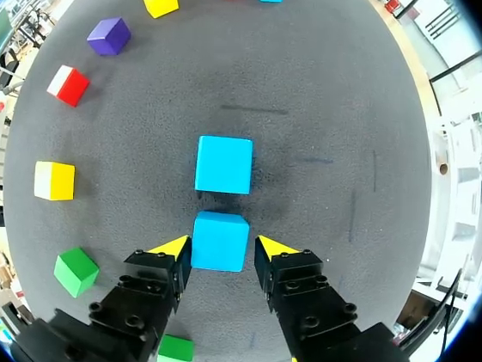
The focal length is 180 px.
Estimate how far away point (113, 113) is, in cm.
12.4
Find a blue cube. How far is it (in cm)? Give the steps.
Position in the image: (221, 240)
Endpoints: (191, 238), (248, 245)
Size in the image = √((248 - 191)² + (245 - 238)²) = 57 px
Real size ≈ 3.1 cm
Depth = focal length × real size / size in the image = 180 × 3.1 / 57 = 9.8 cm
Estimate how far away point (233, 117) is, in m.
0.130
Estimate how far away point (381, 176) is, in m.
0.136
